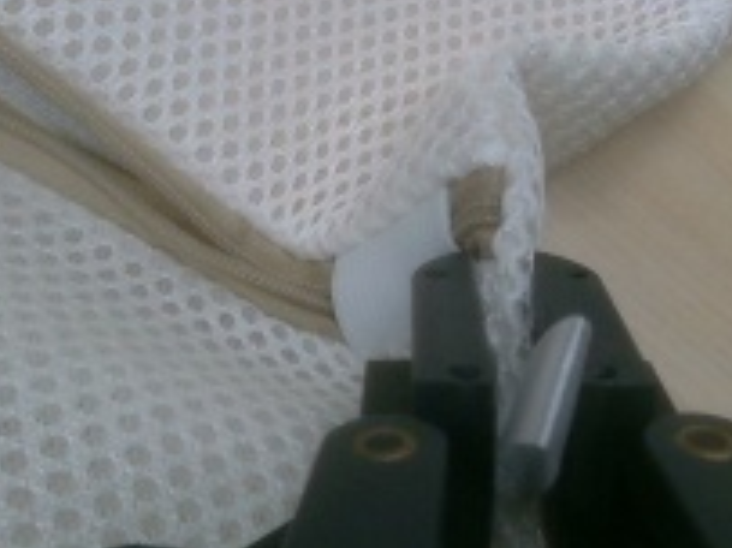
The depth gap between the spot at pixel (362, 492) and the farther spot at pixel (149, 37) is 52 mm.
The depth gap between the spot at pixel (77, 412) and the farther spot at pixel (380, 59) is 39 mm.
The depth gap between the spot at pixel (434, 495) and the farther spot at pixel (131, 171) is 52 mm.
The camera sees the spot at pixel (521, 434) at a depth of 76 mm.
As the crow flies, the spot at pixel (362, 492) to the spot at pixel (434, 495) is 6 mm.
